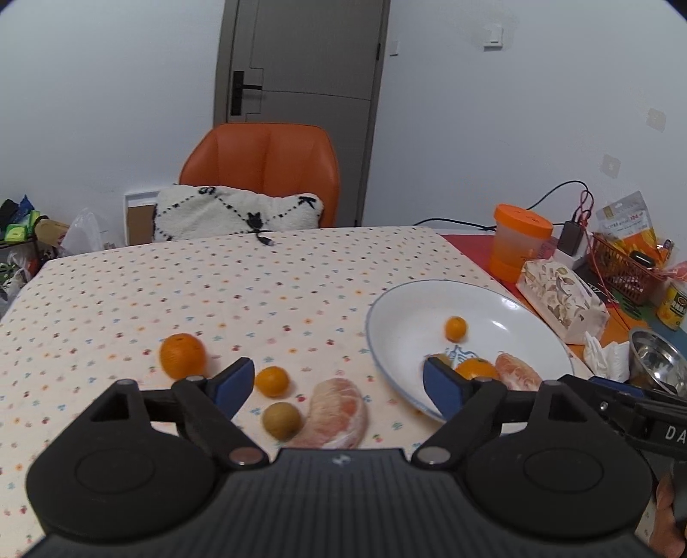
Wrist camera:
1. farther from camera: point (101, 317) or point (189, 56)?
point (189, 56)
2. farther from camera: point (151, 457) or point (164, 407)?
point (164, 407)
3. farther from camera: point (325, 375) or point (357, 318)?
point (357, 318)
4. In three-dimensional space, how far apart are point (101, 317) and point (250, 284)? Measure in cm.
18.7 centimetres
